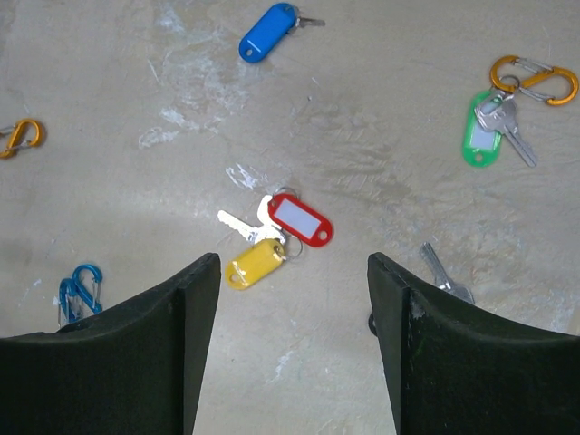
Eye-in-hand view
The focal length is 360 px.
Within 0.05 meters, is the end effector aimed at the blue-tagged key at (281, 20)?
yes
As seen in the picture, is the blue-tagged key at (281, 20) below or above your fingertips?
The blue-tagged key at (281, 20) appears above the fingertips in the picture.
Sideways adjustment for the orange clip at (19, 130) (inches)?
The left-right offset of the orange clip at (19, 130) with respect to the end effector is 8.7 inches left.
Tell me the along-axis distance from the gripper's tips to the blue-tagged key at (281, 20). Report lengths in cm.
Ignoring sideways offset, the blue-tagged key at (281, 20) is ahead of the fingertips along the approach axis by 18.2 centimeters.
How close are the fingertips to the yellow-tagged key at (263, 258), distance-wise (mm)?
The distance separating the yellow-tagged key at (263, 258) from the fingertips is 100 millimeters.
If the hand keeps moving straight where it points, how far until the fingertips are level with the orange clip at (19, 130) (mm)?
The gripper's remaining advance to be level with the orange clip at (19, 130) is 153 millimeters.
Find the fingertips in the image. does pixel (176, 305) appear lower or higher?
Pixel (176, 305) is lower in the image.
